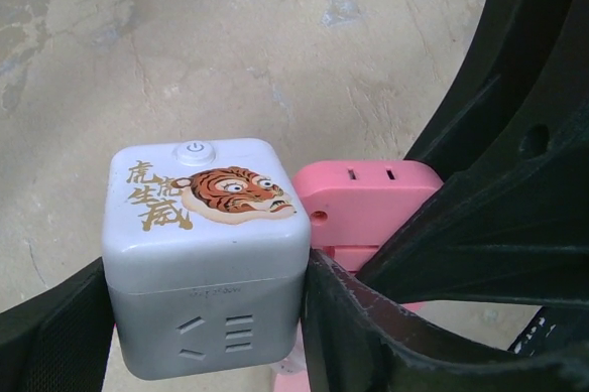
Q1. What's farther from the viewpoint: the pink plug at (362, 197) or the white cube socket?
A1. the pink plug

